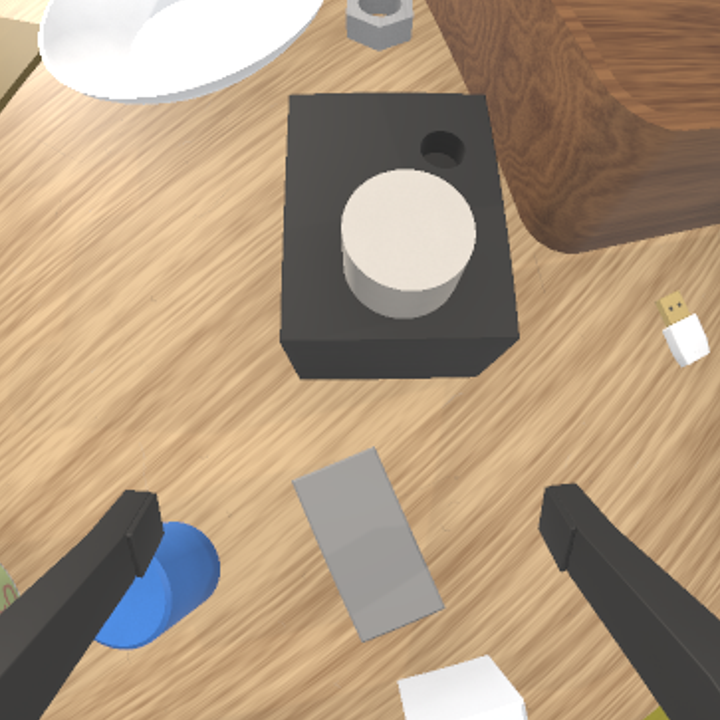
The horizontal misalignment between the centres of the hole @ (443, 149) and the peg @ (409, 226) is 1.6 in.
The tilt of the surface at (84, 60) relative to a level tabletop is 47°.
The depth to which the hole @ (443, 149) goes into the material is 0.5 in.
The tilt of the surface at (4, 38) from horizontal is 0°.
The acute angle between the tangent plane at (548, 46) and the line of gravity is 0°.
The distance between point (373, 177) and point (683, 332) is 5.9 in.
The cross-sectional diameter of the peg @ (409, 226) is 1.3 in.
